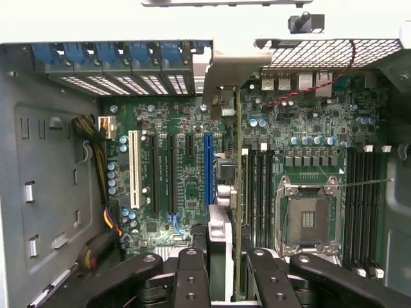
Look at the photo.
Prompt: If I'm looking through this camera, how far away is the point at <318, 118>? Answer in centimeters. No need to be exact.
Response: Estimated at 28 centimeters.

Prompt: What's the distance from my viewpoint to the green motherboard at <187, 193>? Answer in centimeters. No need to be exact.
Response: Estimated at 29 centimeters.

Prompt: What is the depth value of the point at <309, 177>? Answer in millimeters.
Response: 290 millimeters from the camera.

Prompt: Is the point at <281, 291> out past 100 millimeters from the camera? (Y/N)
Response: N

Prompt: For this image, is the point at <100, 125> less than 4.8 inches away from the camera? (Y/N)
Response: N

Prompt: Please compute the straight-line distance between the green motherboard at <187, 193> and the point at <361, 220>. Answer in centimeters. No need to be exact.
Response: My estimate is 21 centimeters.

